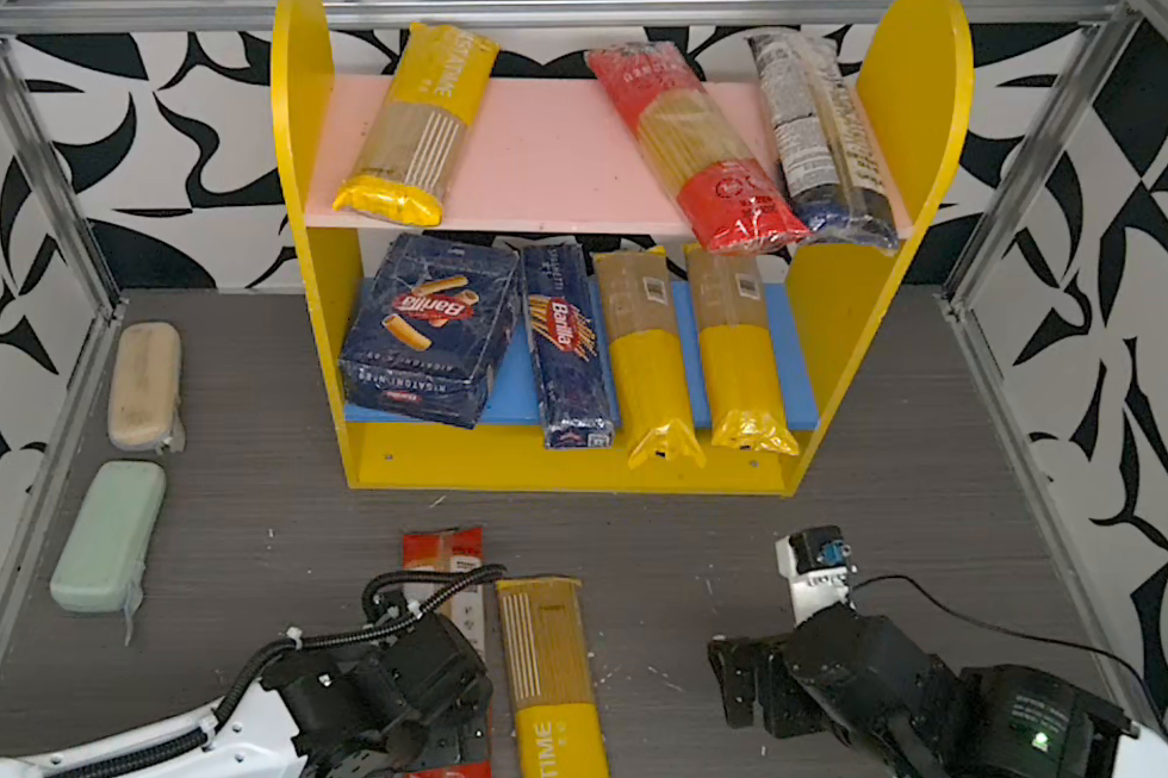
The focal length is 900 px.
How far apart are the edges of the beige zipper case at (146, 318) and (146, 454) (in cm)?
18.2
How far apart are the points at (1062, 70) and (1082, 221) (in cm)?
17.1
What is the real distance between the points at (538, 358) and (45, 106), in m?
0.657
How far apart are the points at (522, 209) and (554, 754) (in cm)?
48.8
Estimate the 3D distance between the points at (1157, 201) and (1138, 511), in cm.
32.0
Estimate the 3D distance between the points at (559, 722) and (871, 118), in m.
0.618
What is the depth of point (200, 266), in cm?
124.2
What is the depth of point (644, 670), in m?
0.900
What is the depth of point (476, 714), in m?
0.756
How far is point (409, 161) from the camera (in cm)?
71.3
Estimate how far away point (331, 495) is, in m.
1.018
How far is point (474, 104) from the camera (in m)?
0.821
